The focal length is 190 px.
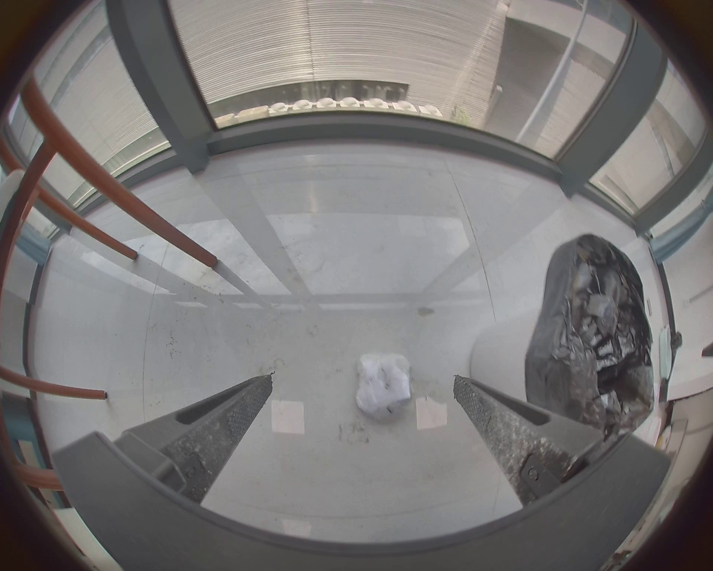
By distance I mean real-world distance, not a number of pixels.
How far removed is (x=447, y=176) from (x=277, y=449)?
0.758m

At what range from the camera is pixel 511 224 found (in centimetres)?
43.8

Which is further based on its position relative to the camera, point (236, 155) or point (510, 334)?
point (236, 155)

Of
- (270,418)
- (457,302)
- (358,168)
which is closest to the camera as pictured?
(270,418)

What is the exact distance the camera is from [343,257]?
1.263ft

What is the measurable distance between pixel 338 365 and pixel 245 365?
0.174 m

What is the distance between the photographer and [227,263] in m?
0.374

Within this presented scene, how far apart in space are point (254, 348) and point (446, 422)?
0.378m

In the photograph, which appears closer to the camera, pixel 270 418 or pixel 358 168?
pixel 270 418

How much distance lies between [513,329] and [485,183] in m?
0.441

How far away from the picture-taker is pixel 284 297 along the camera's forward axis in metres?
0.356

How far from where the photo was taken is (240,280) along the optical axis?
363mm

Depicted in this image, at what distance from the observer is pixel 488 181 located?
0.486 metres

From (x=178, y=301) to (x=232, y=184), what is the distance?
0.340 meters

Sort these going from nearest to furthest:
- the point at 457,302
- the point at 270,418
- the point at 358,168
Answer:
the point at 270,418 < the point at 457,302 < the point at 358,168

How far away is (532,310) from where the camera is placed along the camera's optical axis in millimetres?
364

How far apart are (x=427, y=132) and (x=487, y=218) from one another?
325mm

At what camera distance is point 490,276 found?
385 mm

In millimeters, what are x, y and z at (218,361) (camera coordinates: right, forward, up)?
(-264, 310, -144)

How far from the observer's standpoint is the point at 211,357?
0.311 meters

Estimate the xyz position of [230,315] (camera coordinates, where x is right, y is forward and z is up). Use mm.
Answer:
(-247, 340, -58)

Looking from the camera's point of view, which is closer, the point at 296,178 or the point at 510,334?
the point at 510,334

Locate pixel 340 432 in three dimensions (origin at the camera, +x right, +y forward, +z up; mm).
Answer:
(-26, 282, -251)
